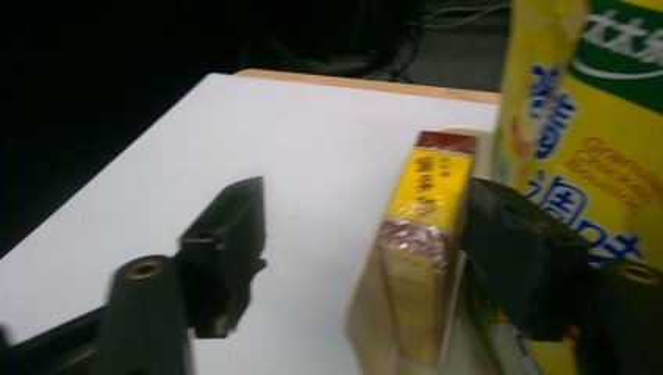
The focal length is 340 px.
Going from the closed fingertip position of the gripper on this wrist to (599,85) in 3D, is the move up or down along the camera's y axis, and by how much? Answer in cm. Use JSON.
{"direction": "up", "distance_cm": 3.4}

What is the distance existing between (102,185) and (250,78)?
216 millimetres

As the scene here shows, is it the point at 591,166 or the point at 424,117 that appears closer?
the point at 591,166

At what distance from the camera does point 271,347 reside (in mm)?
219

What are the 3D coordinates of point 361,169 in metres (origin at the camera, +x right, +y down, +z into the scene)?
(0.029, -0.017, 0.305)

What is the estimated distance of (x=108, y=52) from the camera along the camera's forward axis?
36.56 inches

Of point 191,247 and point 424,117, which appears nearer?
point 191,247

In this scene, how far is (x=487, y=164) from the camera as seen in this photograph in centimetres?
19.1

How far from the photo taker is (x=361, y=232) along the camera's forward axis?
263mm

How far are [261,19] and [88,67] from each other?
652 millimetres

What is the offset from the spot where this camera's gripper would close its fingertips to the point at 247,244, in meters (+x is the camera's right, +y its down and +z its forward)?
(-0.030, 0.006, -0.028)

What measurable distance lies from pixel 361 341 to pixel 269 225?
158 millimetres

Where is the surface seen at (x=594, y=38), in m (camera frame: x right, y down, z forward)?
(0.065, -0.037, 0.083)

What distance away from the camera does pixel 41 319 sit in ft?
0.867

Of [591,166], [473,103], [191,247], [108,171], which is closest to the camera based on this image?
[191,247]

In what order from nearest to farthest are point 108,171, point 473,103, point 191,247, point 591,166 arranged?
point 191,247, point 591,166, point 473,103, point 108,171

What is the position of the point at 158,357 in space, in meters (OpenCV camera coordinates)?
(-0.024, 0.024, 0.048)

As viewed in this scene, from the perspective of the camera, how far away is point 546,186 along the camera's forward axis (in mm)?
103

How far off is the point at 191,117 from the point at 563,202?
15.96 inches

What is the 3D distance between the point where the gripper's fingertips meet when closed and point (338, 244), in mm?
151

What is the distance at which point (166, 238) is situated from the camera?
0.971 feet

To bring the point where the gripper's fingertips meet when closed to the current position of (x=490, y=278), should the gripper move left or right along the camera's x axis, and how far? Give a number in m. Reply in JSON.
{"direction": "right", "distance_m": 0.032}

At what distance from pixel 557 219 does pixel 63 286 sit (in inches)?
13.85

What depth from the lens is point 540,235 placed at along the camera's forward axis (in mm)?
69

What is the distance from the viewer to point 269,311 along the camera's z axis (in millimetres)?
235

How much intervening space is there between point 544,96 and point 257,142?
289mm

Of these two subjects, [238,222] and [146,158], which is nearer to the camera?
[238,222]
